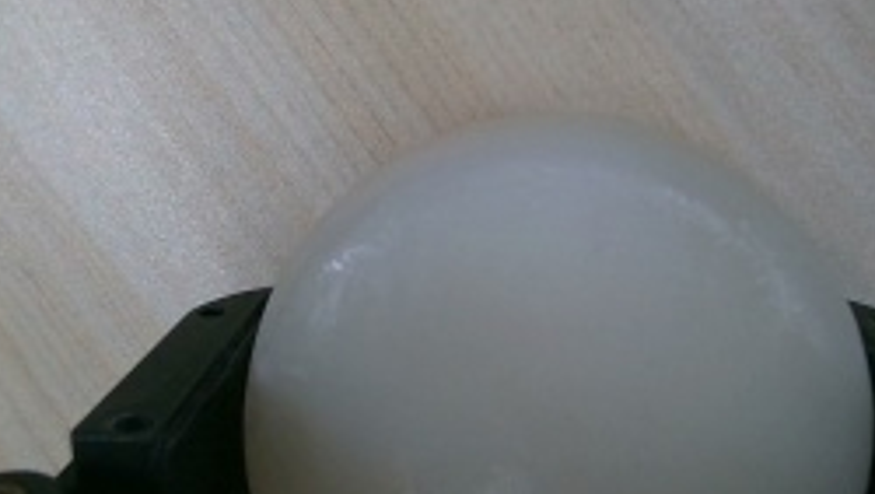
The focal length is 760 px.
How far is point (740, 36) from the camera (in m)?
0.100
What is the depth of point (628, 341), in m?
0.070
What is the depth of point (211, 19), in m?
0.103
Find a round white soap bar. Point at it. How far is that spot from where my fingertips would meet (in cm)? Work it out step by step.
Where the fingertips would meet: pixel (521, 324), depth ≈ 11.2 cm
Round white soap bar: pixel (561, 415), depth ≈ 7.1 cm
Forward = object depth - fingertip depth = 7.1 - 11.2 = -4.1 cm
Right of the fingertips ≈ 0.1 cm
Down from the fingertips ≈ 0.6 cm
Straight-line distance = √(forward² + right² + down²) = √((-4.1)² + 0.1² + 0.6²) = 4.1 cm
